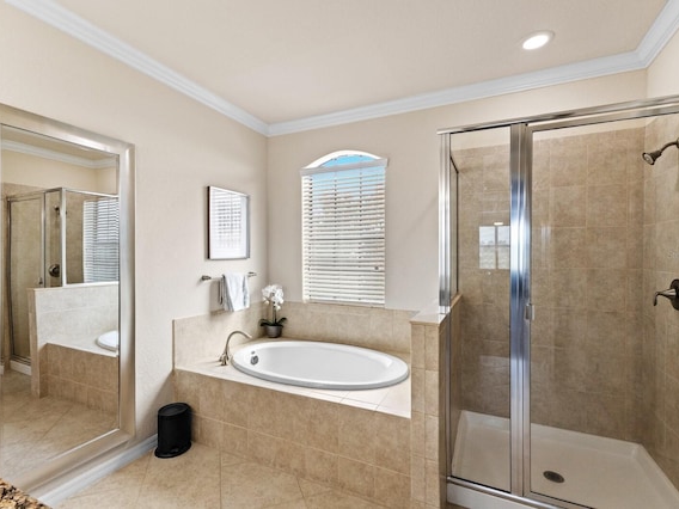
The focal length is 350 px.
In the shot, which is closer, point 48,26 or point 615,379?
point 48,26

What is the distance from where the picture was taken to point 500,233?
2.12 metres

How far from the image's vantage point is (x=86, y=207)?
6.42 ft

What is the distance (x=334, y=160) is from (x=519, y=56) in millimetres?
1627

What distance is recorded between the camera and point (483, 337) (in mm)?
2324

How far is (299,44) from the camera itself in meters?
2.09

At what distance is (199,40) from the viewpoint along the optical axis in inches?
79.9

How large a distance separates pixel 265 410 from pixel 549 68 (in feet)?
9.69

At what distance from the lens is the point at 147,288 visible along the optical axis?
2262 millimetres

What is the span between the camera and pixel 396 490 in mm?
1825

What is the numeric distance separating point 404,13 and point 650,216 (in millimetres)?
1740

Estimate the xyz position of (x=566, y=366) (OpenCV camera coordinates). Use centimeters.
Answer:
(138, 68, 215)

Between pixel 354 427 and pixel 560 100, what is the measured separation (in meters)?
2.54

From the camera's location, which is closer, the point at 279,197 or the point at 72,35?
the point at 72,35

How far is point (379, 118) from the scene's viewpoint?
2976mm

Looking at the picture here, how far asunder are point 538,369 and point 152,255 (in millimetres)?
2509

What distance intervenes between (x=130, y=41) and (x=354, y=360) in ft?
8.85

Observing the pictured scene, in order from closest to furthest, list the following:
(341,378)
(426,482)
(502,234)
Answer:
(426,482) < (502,234) < (341,378)

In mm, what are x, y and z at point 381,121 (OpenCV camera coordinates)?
(358, -1142, 2971)

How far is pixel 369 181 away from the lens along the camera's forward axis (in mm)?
3040

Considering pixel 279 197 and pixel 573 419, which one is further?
pixel 279 197

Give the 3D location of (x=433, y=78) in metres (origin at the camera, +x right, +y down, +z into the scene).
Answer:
(0.67, -1.27, 2.51)

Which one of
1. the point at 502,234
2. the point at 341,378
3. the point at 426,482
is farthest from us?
the point at 341,378
